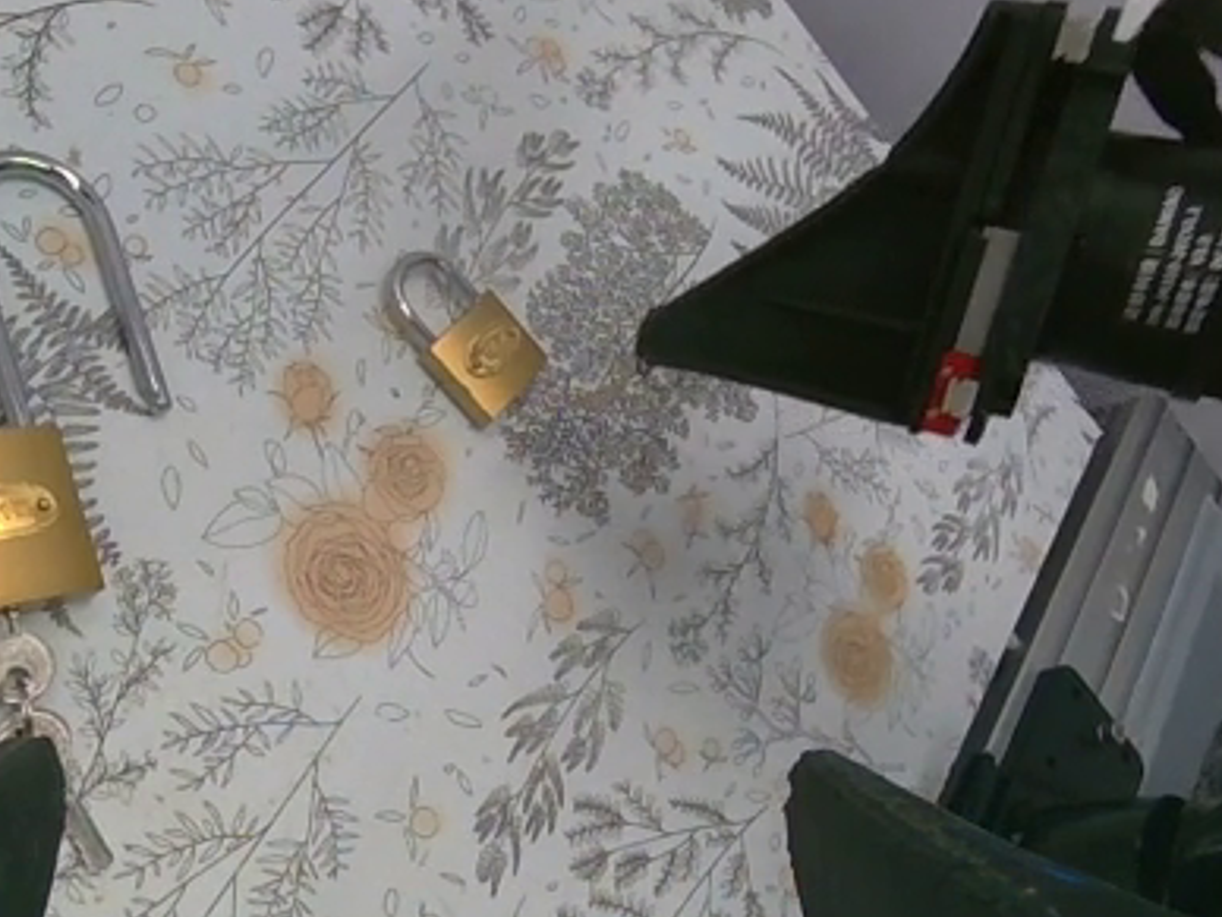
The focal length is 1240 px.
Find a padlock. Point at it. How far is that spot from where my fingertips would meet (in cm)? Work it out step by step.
Where the fingertips would meet: pixel (420, 772), depth ~ 14.9 cm
Padlock: pixel (489, 357), depth ~ 40.0 cm
Ahead = object depth - fingertip depth = 40.0 - 14.9 = 25.1 cm
Right of the fingertips ~ 2.0 cm
Down from the fingertips ~ -10.3 cm
Distance = sqrt(ahead**2 + right**2 + down**2) = sqrt(25.1**2 + 2.0**2 + (-10.3)**2) = 27.2 cm
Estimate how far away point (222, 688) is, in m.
0.339
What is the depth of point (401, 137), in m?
0.417
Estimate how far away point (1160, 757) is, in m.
0.569
